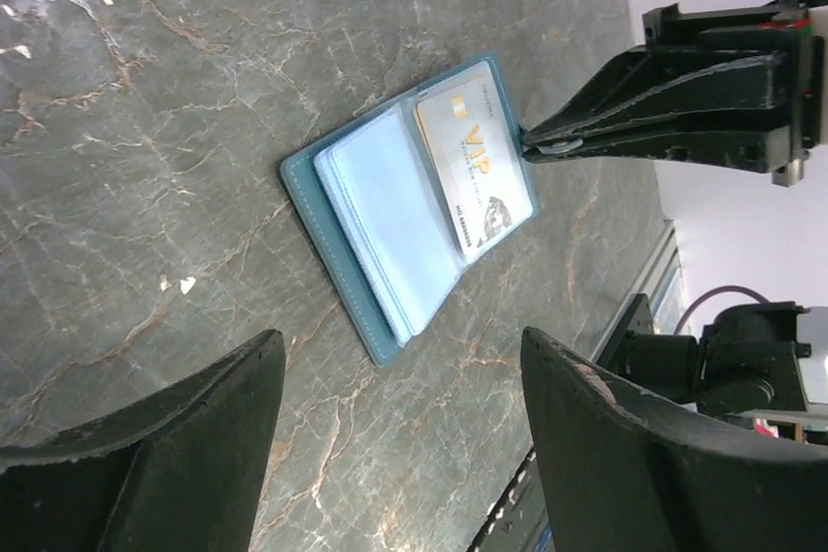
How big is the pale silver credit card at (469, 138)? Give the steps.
Physical size ≈ 9.0 cm
Endpoints: (451, 85), (502, 236)
Apparent size = √((502 - 451)² + (236 - 85)²) = 159 px
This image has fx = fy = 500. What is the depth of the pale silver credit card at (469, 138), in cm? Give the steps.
Distance = focal length · physical size / apparent size = 500 · 9.0 / 159 = 28.3 cm
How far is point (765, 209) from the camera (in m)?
0.64
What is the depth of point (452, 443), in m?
0.28
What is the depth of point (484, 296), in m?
0.31
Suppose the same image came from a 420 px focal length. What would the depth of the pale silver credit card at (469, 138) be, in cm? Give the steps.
Distance = focal length · physical size / apparent size = 420 · 9.0 / 159 = 23.8 cm
